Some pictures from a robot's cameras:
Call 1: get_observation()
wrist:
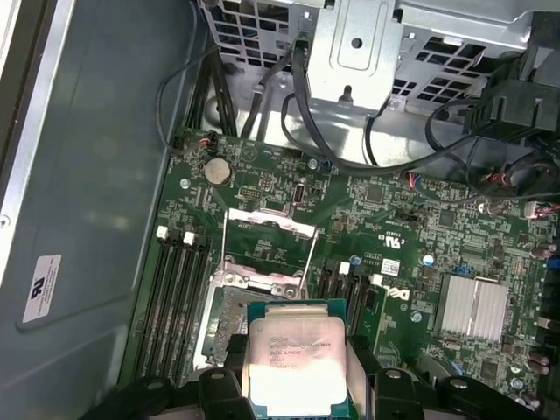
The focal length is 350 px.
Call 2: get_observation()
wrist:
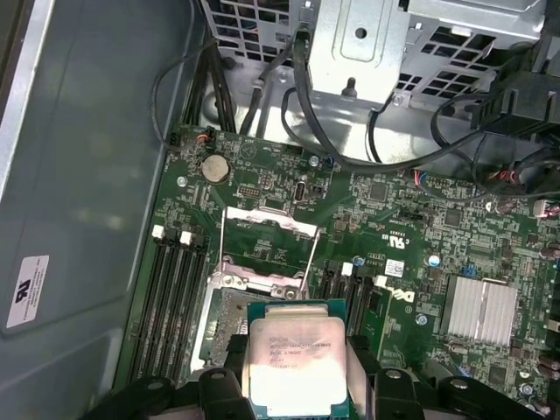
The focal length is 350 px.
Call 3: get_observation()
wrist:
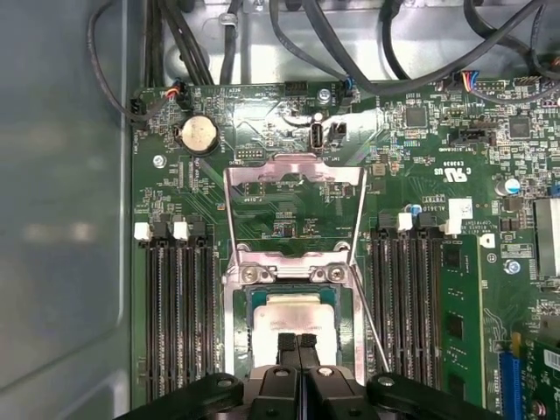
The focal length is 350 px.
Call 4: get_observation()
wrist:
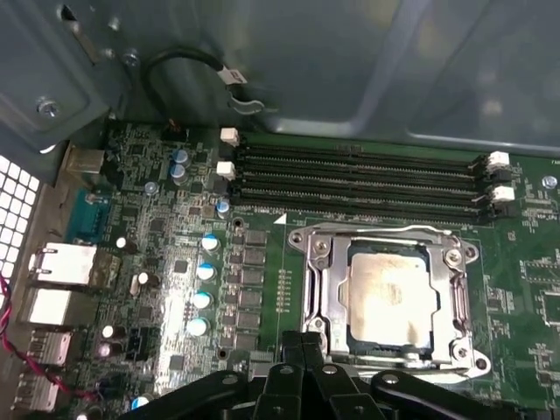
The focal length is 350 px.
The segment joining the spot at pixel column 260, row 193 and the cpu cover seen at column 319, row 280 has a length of 5.6 cm.
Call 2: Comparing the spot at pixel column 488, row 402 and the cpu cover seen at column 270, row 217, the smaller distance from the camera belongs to the spot at pixel column 488, row 402.
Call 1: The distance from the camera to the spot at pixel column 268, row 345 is 15.4 cm.
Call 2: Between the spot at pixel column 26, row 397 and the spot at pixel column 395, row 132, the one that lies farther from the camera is the spot at pixel column 395, row 132.
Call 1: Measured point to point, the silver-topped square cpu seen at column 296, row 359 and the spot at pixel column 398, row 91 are 22.0 cm apart.
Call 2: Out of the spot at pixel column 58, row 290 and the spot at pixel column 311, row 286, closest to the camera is the spot at pixel column 58, row 290.
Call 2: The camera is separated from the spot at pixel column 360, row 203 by 25.9 cm.
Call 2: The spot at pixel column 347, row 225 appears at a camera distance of 25.9 cm.
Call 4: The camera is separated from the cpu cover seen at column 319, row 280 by 17.4 cm.
